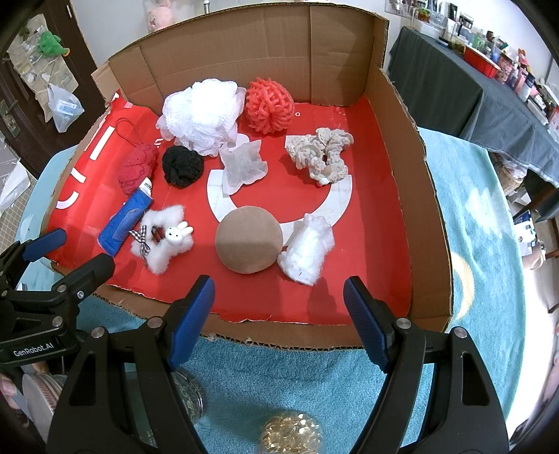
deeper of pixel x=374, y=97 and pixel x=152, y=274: pixel x=374, y=97
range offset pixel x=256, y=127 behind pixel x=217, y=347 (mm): 77
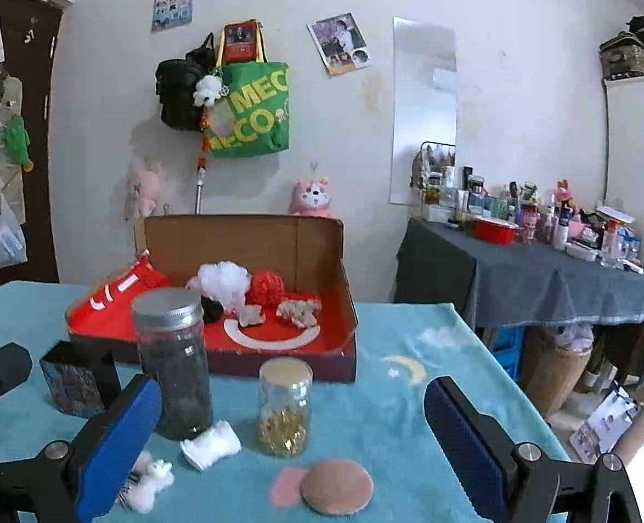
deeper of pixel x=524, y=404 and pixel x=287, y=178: pixel x=287, y=178
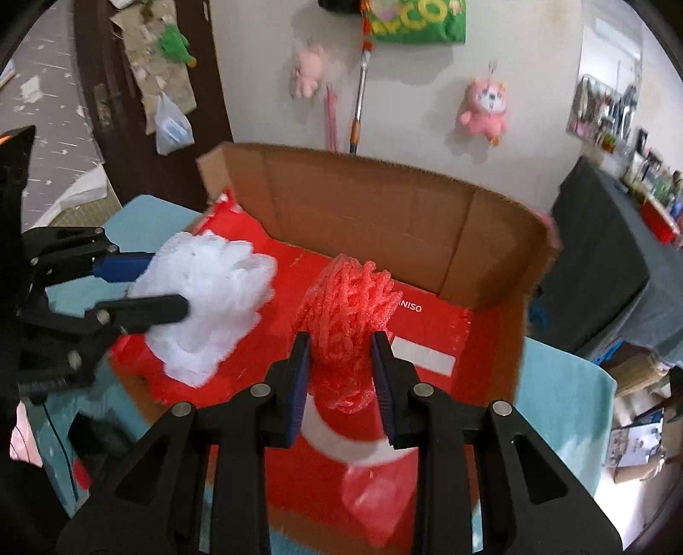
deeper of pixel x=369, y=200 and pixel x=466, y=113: pixel x=466, y=113
